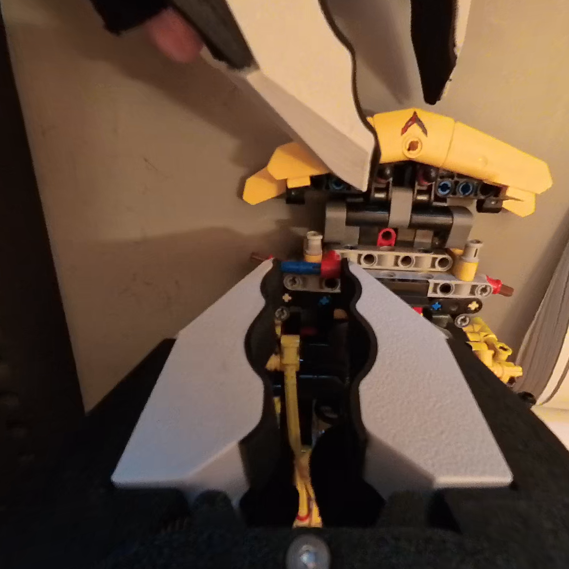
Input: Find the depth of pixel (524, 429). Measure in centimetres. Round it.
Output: 7
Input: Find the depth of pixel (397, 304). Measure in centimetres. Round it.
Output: 10
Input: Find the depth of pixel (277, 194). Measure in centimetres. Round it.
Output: 16
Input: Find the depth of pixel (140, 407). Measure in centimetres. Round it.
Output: 8
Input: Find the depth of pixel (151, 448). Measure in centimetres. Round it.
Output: 7
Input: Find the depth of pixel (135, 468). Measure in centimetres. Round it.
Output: 7
